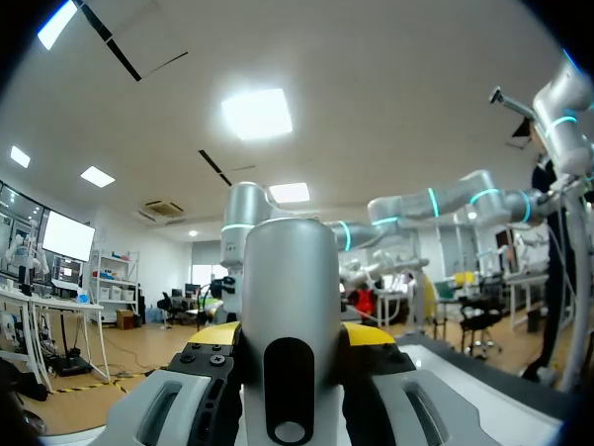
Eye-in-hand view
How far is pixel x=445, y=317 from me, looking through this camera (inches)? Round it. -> 77 in.
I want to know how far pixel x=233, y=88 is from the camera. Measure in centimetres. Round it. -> 157 cm.
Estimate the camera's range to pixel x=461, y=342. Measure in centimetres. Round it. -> 165 cm.
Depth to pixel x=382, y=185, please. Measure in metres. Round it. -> 3.37 m.
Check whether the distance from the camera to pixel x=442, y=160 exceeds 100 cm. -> Yes.
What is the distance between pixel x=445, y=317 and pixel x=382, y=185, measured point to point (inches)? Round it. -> 92 in.
